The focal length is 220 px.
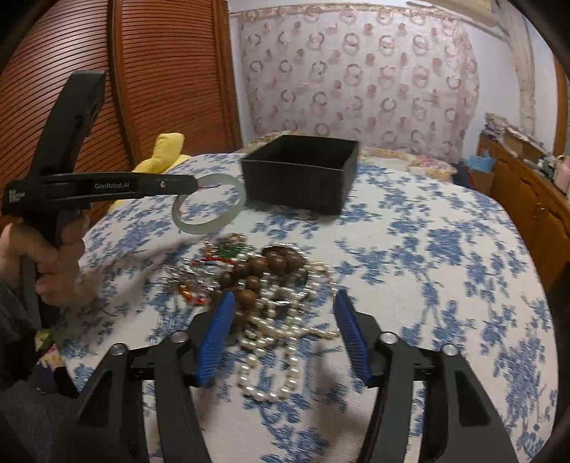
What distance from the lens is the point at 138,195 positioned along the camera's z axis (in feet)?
0.40

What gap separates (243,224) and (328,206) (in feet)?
0.32

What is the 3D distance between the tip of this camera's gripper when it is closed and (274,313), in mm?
24

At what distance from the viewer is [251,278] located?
0.491ft

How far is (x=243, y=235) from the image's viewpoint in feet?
0.75

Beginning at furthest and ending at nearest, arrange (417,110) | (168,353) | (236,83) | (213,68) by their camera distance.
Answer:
1. (236,83)
2. (417,110)
3. (213,68)
4. (168,353)

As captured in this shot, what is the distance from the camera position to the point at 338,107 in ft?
5.73

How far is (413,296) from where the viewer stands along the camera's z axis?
0.507 feet

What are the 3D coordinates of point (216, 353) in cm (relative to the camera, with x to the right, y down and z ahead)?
(-2.7, 4.6, 7.8)

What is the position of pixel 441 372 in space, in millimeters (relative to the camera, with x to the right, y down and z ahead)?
(54, 45, 50)

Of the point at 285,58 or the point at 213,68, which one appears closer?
the point at 213,68

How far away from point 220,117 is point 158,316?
4.442 ft

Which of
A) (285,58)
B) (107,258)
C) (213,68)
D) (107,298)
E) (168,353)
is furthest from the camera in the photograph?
(285,58)

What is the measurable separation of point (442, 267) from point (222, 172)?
36.8cm

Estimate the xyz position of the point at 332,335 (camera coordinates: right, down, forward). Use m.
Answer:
(0.034, 0.066, 0.140)

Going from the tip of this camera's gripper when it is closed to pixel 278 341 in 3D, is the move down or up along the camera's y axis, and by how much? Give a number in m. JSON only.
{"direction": "down", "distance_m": 0.033}

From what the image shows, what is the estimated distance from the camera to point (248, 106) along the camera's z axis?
2.05m

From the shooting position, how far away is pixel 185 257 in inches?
8.39

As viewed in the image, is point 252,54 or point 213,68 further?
point 252,54

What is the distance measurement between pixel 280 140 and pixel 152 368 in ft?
1.13

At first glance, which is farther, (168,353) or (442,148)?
(442,148)

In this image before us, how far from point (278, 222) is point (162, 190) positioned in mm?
129

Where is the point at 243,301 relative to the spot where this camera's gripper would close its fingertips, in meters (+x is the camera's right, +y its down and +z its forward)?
(-0.027, 0.003, 0.008)

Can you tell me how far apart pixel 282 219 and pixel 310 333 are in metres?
0.14

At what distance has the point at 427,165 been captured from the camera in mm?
1040

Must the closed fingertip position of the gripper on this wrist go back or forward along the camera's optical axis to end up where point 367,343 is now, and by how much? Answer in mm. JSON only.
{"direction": "back", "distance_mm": 58}

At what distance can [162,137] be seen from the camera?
0.58 meters
